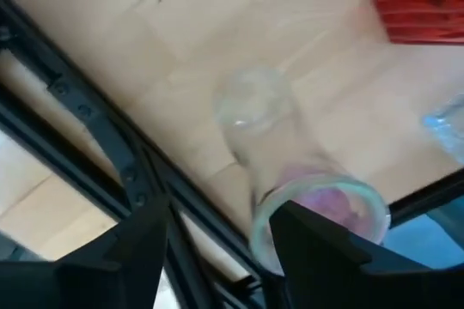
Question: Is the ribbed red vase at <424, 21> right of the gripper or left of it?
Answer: Right

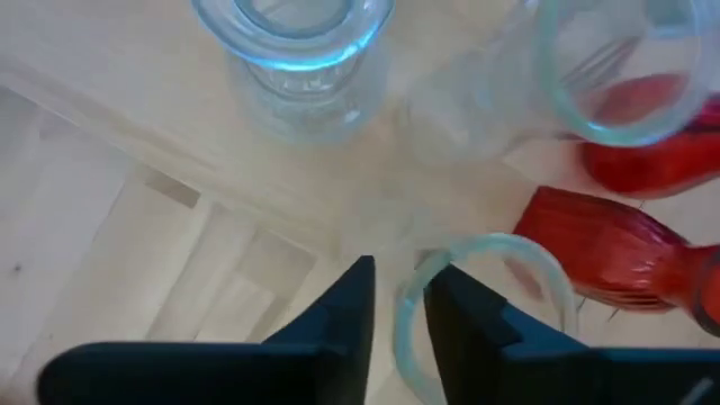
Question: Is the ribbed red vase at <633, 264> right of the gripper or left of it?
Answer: Right

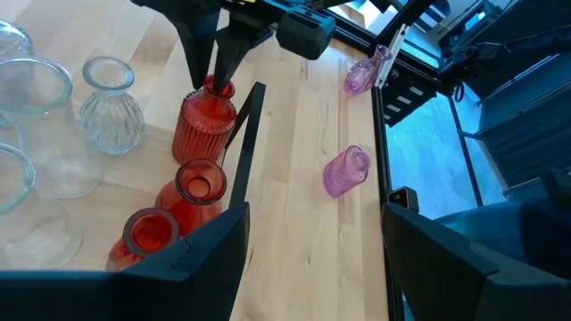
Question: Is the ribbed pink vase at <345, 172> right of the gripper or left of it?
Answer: Right

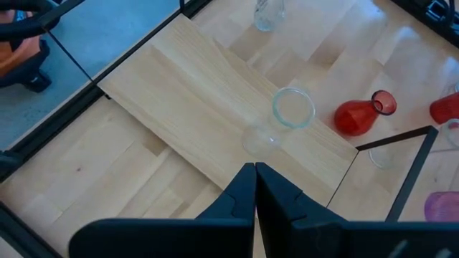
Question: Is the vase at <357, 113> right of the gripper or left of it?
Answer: Right

